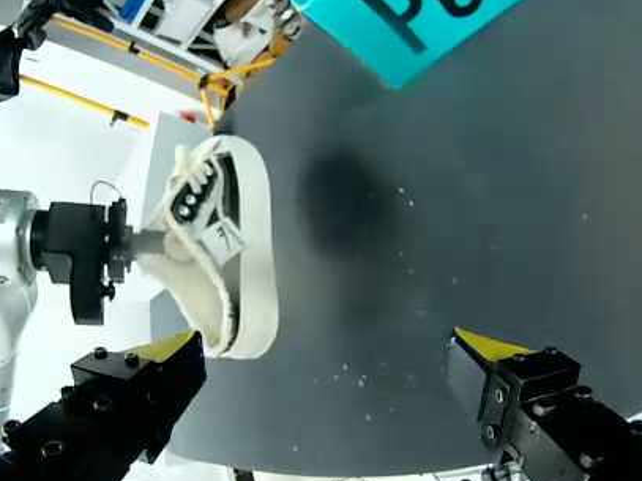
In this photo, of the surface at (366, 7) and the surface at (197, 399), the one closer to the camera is the surface at (366, 7).
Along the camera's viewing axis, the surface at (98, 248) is 10 inches out.
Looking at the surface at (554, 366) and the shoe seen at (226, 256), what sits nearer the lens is the surface at (554, 366).
